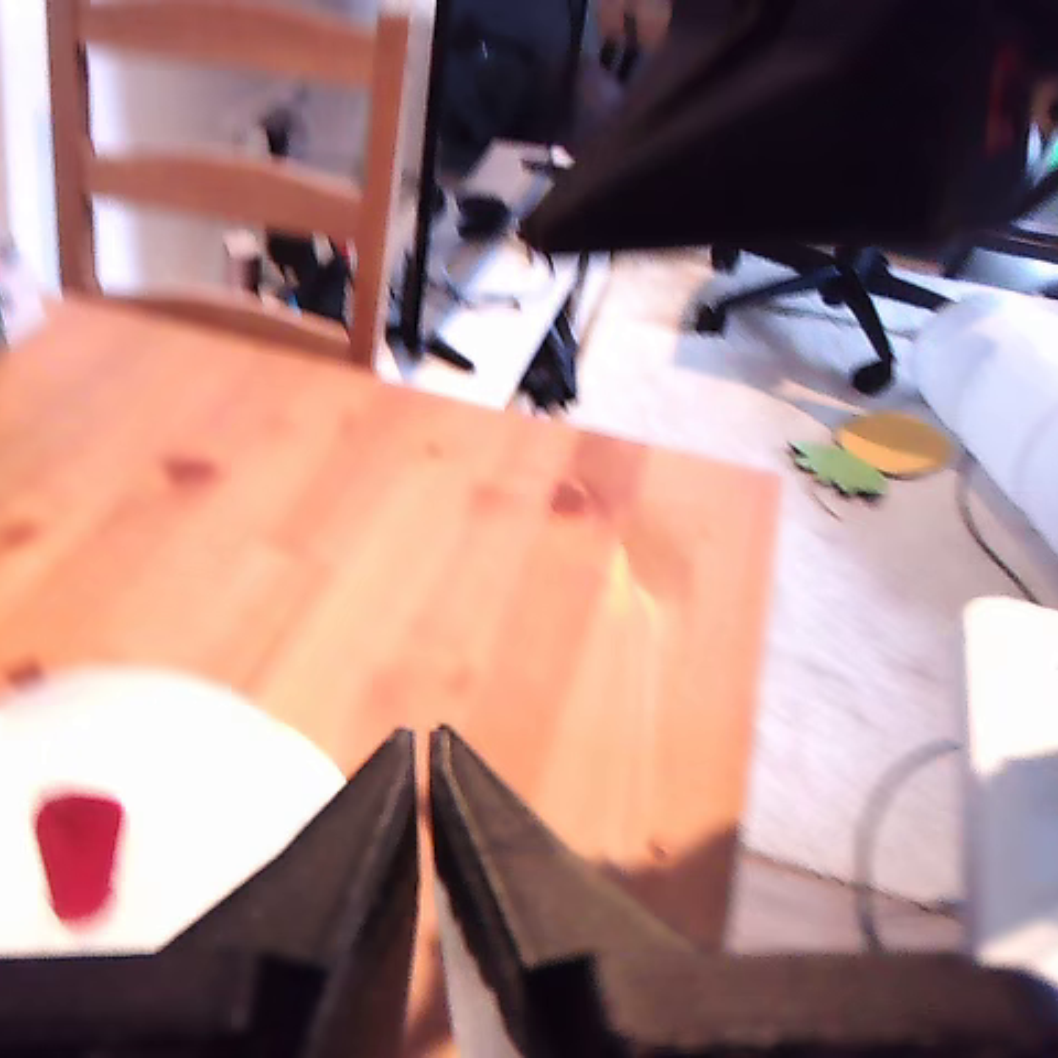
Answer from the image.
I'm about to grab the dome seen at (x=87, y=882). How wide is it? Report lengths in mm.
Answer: 22 mm
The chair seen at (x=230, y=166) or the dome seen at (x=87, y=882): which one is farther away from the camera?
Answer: the chair
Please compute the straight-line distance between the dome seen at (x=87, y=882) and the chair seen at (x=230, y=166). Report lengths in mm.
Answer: 669 mm
